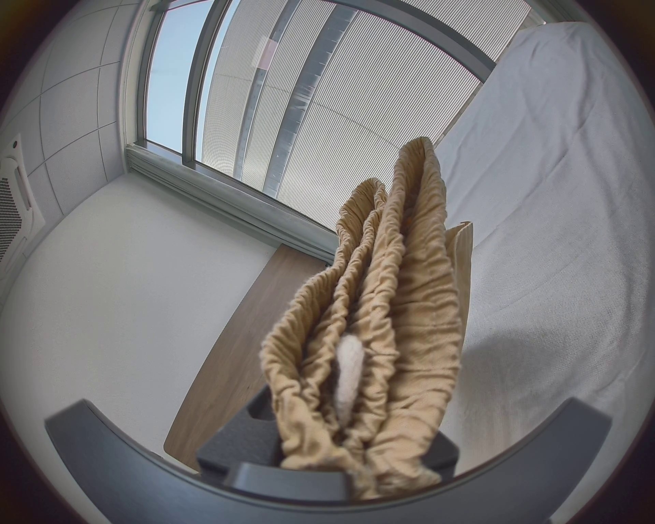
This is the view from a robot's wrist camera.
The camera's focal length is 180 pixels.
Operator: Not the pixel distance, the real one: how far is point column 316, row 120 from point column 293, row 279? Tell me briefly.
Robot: roughly 102.8 centimeters
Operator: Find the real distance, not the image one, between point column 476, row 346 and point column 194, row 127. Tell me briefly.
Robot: approx 192.2 centimeters
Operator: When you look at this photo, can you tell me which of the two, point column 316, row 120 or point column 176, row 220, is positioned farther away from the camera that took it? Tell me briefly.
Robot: Farther: point column 176, row 220
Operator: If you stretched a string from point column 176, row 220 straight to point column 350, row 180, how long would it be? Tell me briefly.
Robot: I get 140.2 centimeters.
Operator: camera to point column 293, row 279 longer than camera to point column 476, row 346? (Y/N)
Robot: Y
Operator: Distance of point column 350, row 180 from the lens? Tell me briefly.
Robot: 105.3 centimeters from the camera.
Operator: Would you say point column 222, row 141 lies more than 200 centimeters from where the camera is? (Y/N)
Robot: N
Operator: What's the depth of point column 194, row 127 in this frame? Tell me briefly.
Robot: Looks like 98.8 centimeters.
